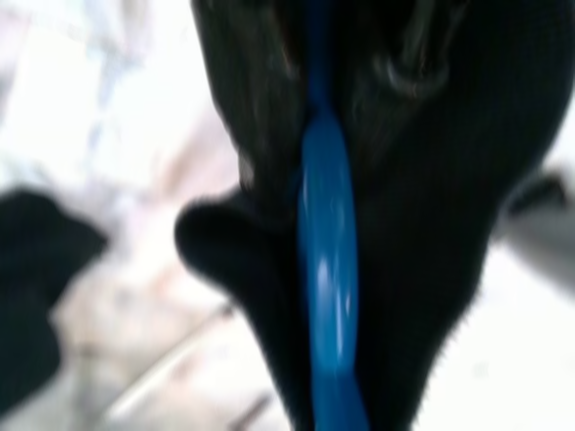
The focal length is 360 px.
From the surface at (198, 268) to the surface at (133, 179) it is 83.2 cm.
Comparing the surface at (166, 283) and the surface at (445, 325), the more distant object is the surface at (166, 283).
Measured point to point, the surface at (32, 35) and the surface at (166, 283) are 62.0 cm apart.
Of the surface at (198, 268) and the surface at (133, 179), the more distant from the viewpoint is the surface at (133, 179).
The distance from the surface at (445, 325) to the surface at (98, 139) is 89.7 cm.
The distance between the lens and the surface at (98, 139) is 81.4 cm.
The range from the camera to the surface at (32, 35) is 74.9 cm.
